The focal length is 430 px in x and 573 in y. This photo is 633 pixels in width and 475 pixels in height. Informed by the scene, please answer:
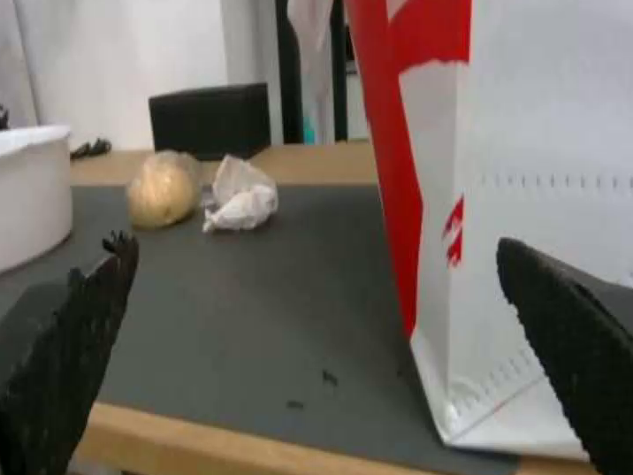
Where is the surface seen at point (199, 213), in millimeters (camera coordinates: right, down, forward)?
(-148, -22, 530)

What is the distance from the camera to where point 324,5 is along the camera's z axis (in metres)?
0.28

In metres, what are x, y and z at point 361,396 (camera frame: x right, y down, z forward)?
(0.024, 0.067, 0.243)

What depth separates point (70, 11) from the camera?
3.083ft

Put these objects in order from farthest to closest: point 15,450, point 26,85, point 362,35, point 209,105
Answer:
point 26,85 → point 209,105 → point 362,35 → point 15,450

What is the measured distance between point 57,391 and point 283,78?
0.95 metres

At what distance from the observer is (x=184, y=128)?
78.6 centimetres

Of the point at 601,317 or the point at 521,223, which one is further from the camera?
the point at 521,223

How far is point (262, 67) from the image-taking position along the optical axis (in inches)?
41.34

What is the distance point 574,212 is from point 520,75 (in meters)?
0.04

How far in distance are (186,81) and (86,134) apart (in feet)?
1.02

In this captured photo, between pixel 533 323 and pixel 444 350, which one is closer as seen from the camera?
pixel 533 323

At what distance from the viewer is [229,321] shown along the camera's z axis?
319 mm

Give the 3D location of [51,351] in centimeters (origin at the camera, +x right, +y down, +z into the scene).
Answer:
(-5.1, 1.7, 7.9)

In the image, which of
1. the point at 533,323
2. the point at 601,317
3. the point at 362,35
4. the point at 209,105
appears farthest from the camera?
the point at 209,105

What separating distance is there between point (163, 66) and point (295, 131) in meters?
0.31

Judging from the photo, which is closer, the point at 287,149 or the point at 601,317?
the point at 601,317

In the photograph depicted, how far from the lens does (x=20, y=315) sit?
82 mm

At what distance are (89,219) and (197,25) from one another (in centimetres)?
45.2

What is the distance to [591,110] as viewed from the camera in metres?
0.17

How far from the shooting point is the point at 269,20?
107.5cm

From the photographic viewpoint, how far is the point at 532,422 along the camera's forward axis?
192 millimetres

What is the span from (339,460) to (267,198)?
0.31 m
